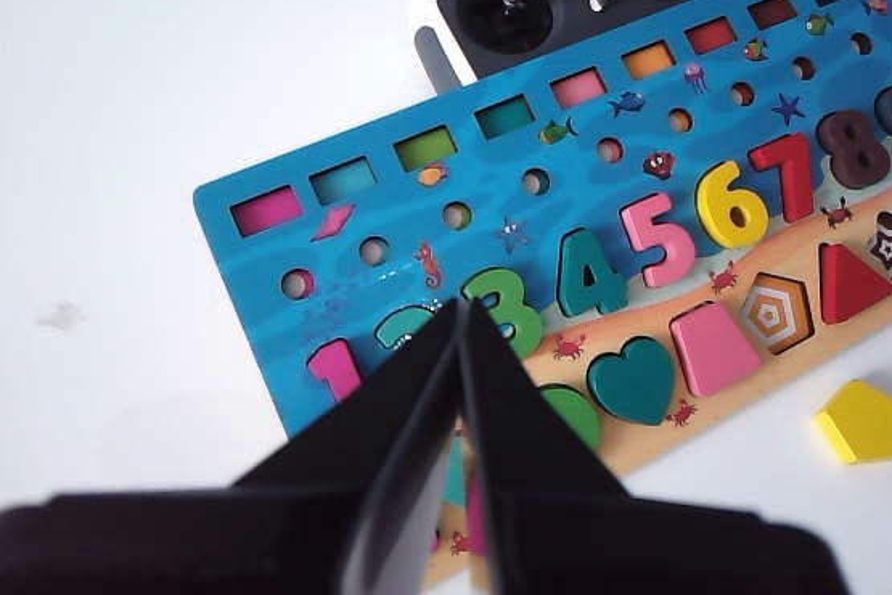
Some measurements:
How much up or down, in gripper terms, separates the jaws' aim from the yellow pentagon seen at (862,418), in centimetres? Roughly is fine. Just the number. Positive means up.
-14

Does the yellow pentagon seen at (862,418) appear on the right-hand side relative to the gripper? (Y/N)
Y

I need the approach-axis distance from the fingertips to the yellow pentagon seen at (862,418). (Unit: centimetres) Roughly is fine. Just the number.
13

